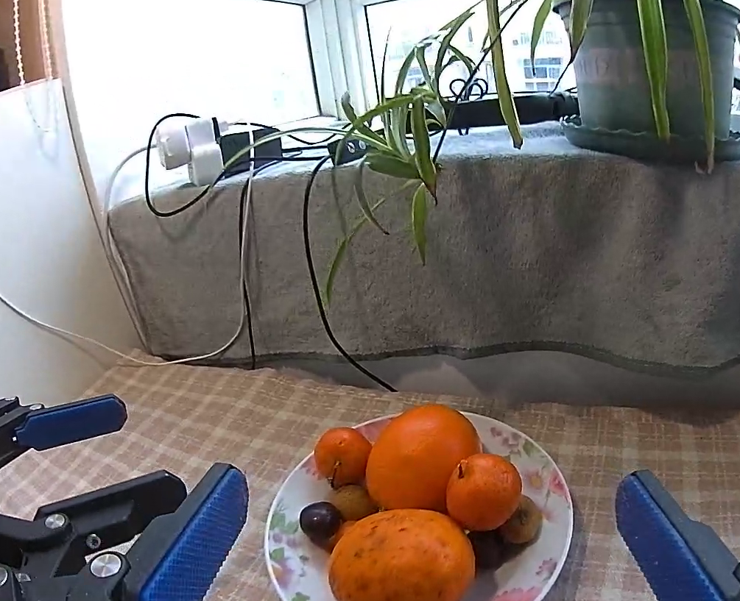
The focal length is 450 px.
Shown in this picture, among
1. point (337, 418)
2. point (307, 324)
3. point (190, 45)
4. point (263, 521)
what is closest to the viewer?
point (263, 521)

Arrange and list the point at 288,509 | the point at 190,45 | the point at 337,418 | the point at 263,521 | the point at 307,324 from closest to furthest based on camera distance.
the point at 288,509 → the point at 263,521 → the point at 337,418 → the point at 307,324 → the point at 190,45

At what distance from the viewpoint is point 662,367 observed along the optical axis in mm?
257

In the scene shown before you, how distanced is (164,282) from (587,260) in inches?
17.72

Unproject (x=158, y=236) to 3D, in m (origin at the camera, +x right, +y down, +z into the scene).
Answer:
(-0.238, -0.075, 0.467)

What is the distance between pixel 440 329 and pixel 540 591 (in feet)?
0.767

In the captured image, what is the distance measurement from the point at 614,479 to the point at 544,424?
7.6cm

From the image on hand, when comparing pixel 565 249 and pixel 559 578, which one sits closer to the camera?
pixel 559 578

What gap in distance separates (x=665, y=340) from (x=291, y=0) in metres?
1.056

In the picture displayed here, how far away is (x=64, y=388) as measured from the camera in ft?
1.548

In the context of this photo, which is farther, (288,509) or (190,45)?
(190,45)

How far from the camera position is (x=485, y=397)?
394mm

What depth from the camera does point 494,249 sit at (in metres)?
0.323

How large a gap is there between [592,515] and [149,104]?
2.292ft

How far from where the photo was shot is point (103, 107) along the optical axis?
1.606 ft

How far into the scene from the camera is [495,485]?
0.654 ft

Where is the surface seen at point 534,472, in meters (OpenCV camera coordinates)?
(0.098, 0.104, 0.247)

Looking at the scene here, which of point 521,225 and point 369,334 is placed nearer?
point 521,225

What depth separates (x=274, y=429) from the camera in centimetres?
37.9

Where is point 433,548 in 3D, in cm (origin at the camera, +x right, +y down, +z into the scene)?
(2.5, 10.7, 17.4)

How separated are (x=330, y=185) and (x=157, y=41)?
0.460 meters

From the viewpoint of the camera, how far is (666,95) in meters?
0.217

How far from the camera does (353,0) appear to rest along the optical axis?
0.964m
